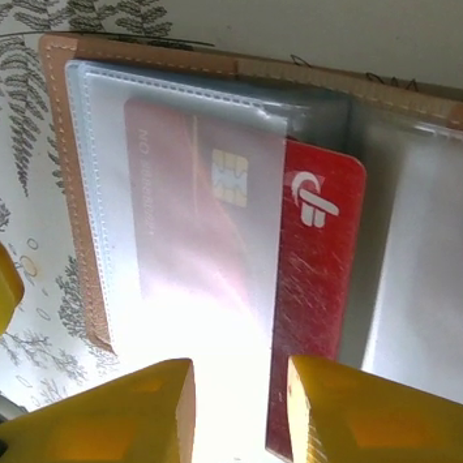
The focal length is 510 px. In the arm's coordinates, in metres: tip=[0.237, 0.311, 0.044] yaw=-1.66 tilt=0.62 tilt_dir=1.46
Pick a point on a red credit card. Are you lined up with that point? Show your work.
Red credit card: at (318, 265)
Where the gripper would land if lowered straight down: (291, 327)
Error right in the picture: about 0.005 m
Error up in the picture: about 0.018 m
Picture right, in the arm's axes = (cos(yaw), sin(yaw)) = (cos(-1.66), sin(-1.66)) = (-0.089, -0.996)
Picture up, in the arm's axes = (-sin(yaw), cos(yaw)) = (0.996, -0.089)
Move = error right * picture right + error up * picture up = 0.005 * (-0.089, -0.996) + 0.018 * (0.996, -0.089) = (0.017, -0.007) m
Target = tip + move = (0.237, 0.311) + (0.017, -0.007) = (0.254, 0.304) m
Distance to move = sqrt(0.017^2 + (-0.007)^2) = 0.018 m
Lined up (within 0.02 m)? 0.018 < 0.02, so yes
